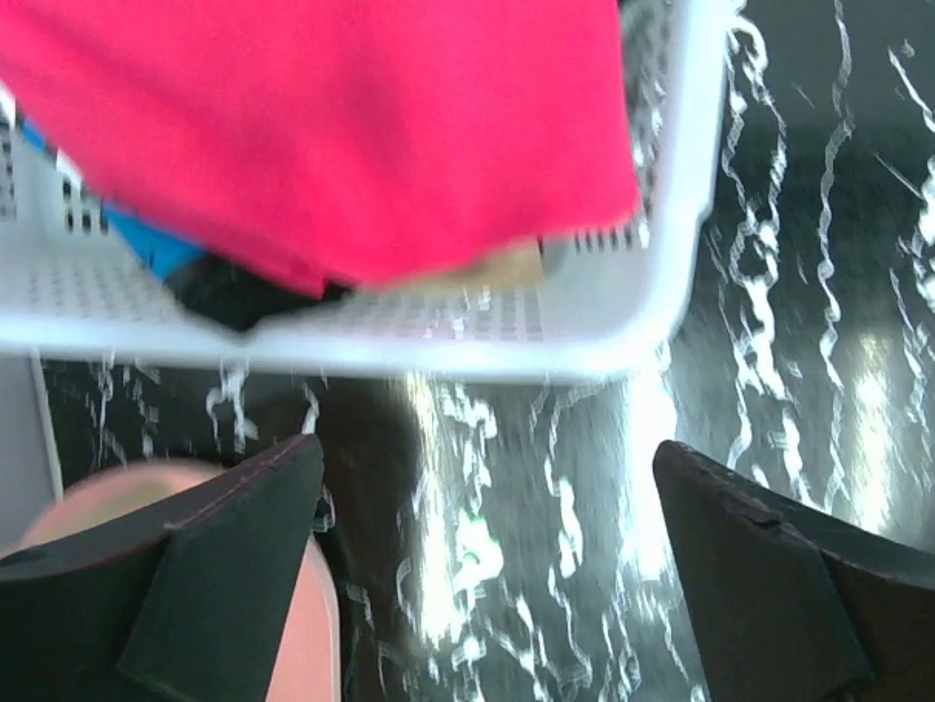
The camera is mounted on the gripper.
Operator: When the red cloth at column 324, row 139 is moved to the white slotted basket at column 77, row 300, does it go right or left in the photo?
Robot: Left
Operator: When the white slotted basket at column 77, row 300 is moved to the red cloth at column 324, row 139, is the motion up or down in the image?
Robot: Up
